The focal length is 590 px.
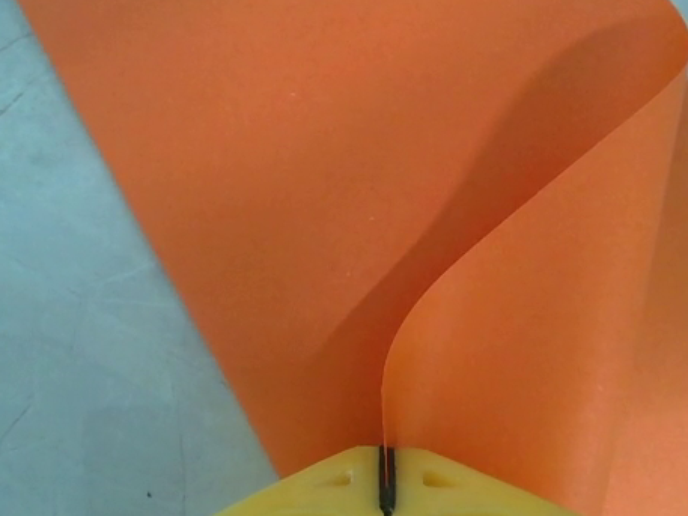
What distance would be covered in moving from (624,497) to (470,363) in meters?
0.04

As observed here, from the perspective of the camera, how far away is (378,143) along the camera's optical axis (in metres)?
0.09

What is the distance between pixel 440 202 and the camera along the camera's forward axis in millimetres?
96

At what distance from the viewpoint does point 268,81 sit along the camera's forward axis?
9.2 centimetres

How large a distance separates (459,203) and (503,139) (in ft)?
0.04

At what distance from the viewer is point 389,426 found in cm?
9.4

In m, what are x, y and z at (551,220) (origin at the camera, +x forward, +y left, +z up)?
(0.097, -0.035, 0.006)

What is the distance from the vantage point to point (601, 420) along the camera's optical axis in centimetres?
9.9

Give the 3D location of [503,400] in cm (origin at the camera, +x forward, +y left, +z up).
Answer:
(9.6, -2.7, -2.4)

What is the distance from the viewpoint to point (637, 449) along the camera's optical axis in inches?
3.99

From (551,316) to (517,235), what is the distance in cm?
1.5

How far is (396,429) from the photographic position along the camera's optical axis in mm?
94

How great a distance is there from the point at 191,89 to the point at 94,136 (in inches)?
0.62

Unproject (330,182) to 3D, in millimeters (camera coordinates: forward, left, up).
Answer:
(93, 2, 12)

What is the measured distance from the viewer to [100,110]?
89 mm

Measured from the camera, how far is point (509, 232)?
97 millimetres

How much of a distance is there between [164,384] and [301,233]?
3.1 centimetres
